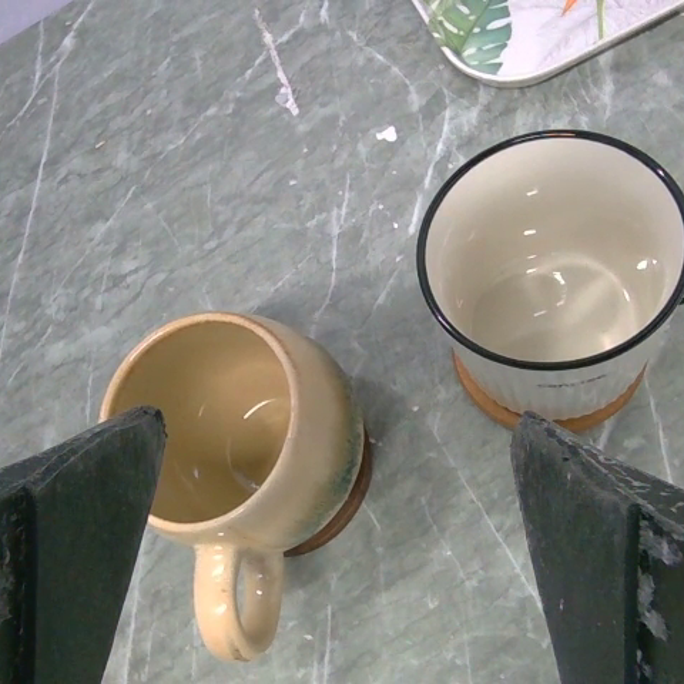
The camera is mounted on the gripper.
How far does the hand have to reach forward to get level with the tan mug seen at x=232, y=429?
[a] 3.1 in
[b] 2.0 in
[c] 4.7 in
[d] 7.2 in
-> [a] 3.1 in
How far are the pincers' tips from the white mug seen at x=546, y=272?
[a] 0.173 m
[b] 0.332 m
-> [a] 0.173 m
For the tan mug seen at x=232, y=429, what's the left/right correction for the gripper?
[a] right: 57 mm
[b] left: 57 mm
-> [b] left: 57 mm
